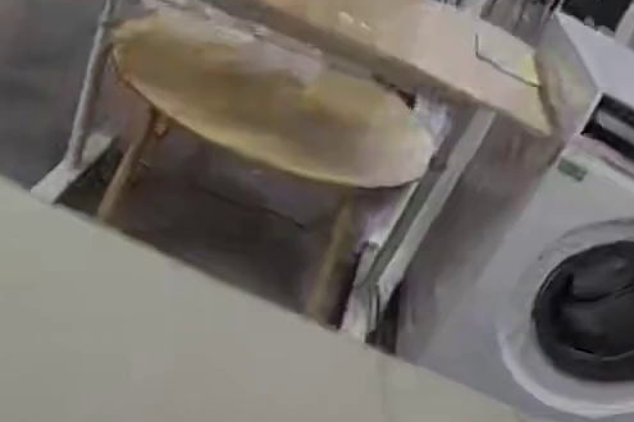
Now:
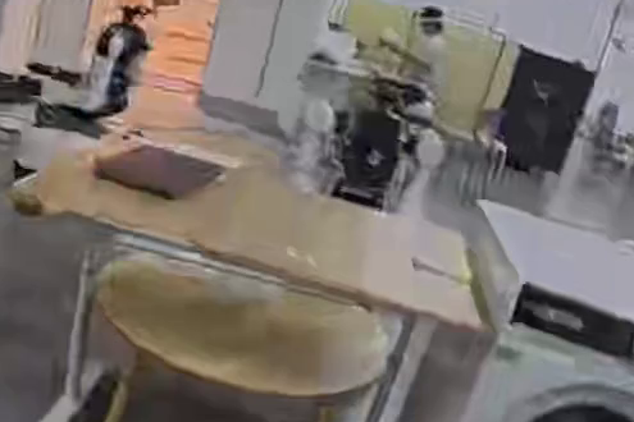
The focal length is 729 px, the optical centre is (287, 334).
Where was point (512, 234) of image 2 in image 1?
[591, 47]
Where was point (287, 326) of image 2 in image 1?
[321, 109]
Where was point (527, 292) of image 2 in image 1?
[605, 104]
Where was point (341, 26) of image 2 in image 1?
out of view
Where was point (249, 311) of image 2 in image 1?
[280, 88]
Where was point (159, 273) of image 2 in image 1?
[185, 35]
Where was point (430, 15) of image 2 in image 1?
out of view
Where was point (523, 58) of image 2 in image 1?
out of view
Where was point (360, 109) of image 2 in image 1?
out of view
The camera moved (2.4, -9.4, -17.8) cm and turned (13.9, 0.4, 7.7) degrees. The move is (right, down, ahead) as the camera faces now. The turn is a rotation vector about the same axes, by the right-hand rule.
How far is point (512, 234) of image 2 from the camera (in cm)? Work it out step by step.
In image 1: (591, 47)
Lens distortion: too large to triangulate
Depth: about 162.1 cm
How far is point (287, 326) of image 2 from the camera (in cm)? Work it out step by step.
In image 1: (321, 109)
Lens distortion: too large to triangulate
Depth: about 185.4 cm
